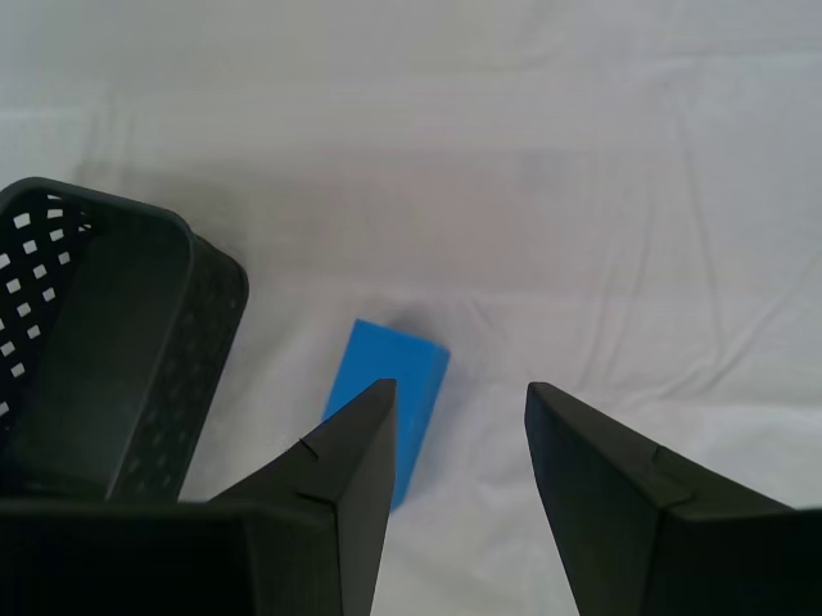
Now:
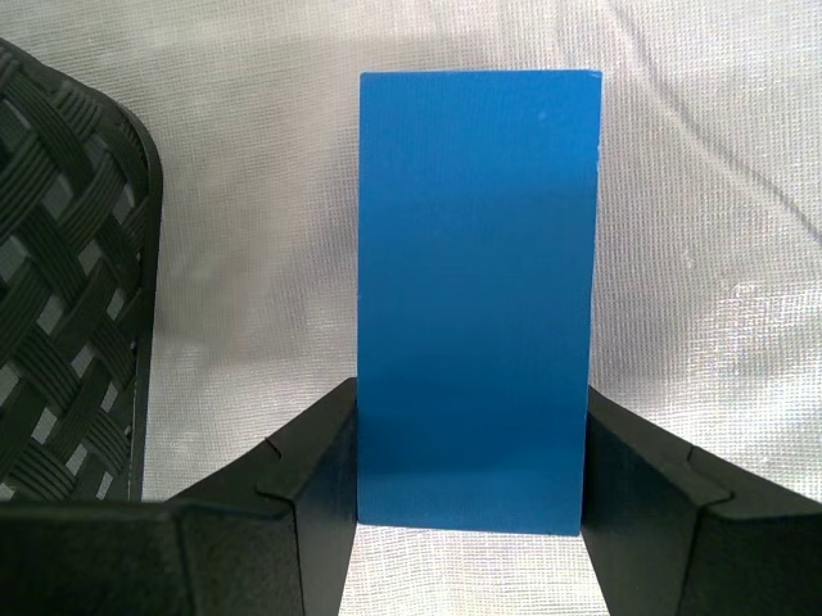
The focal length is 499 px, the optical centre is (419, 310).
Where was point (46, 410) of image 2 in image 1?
[177, 384]
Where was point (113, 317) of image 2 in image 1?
[211, 355]
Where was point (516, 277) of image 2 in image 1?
[364, 356]
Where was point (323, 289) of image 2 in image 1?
[305, 360]
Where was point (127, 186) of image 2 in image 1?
[232, 300]
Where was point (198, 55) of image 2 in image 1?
[276, 250]
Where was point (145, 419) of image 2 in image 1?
[207, 410]
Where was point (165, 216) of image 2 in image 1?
[244, 315]
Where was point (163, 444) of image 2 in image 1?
[212, 424]
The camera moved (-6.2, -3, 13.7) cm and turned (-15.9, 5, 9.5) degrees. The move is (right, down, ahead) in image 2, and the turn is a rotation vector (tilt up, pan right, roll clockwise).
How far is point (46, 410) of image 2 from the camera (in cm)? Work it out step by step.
In image 1: (177, 384)
Lens distortion: small
Without the rotation = (177, 384) rotated by (15.9, -5, -9.5) degrees = (129, 289)
Disparity in y = 289 - 410 = -121 px
Pixels from centre = 289 - 310 = -21 px
Depth = (focal length × move down - pixels from centre × move ahead) / disparity = (499 × (-3) - (-21) × 13.7) / (-121) = (-1497 - (-287.7)) / (-121) = -1209.3 / (-121) = 10.0 cm
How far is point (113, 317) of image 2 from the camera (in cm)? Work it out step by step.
In image 1: (211, 355)
Lens distortion: small
Without the rotation = (211, 355) rotated by (15.9, -5, -9.5) degrees = (156, 254)
Disparity in y = 254 - 317 = -63 px
Pixels from centre = 254 - 310 = -56 px
Depth = (focal length × move down - pixels from centre × move ahead) / disparity = (499 × (-3) - (-56) × 13.7) / (-63) = (-1497 - (-767.2)) / (-63) = -729.8 / (-63) = 11.6 cm
